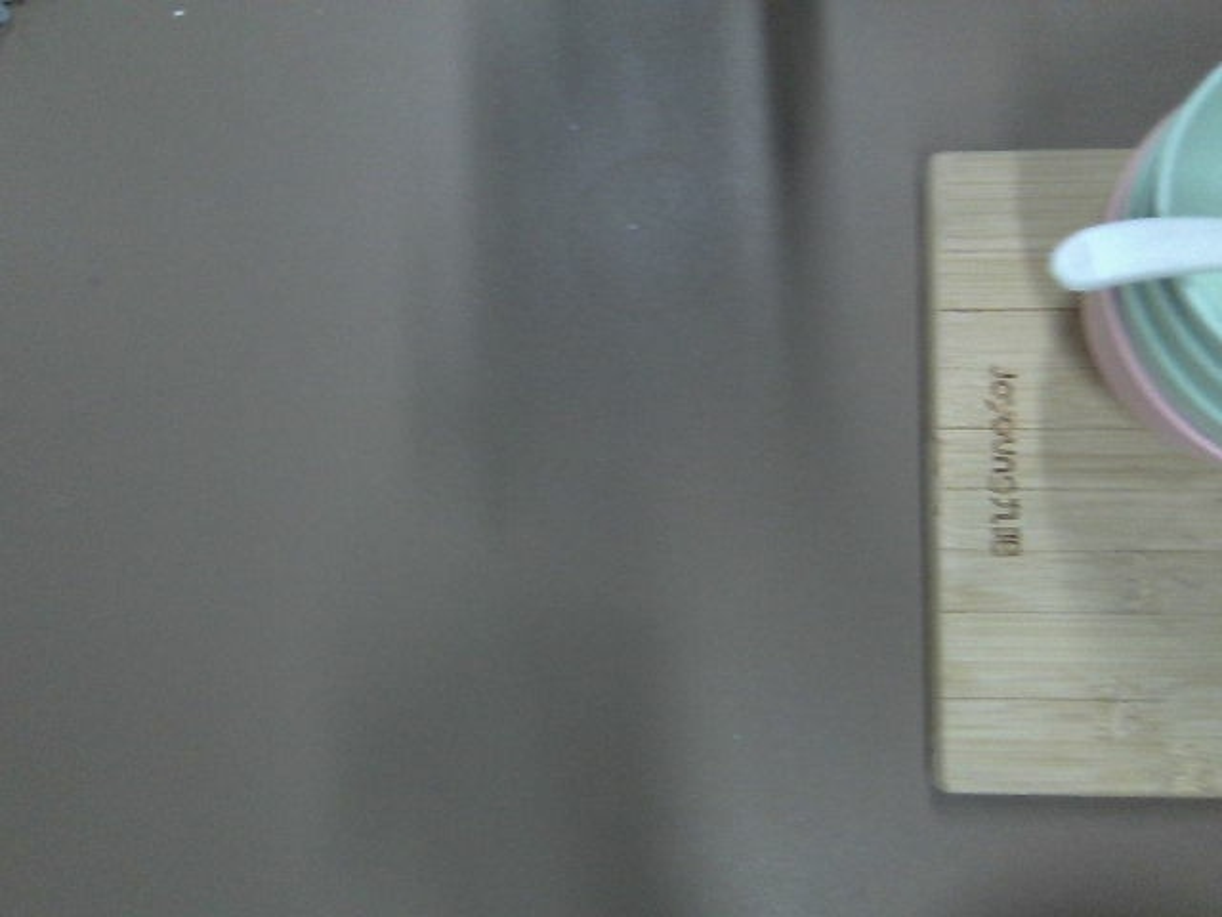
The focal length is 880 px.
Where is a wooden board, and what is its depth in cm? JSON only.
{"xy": [1075, 530], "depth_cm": 32.1}
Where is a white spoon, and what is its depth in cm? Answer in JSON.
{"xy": [1117, 253], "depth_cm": 22.6}
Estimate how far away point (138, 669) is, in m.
0.352
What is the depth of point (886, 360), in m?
0.343
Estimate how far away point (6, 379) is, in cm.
36.8
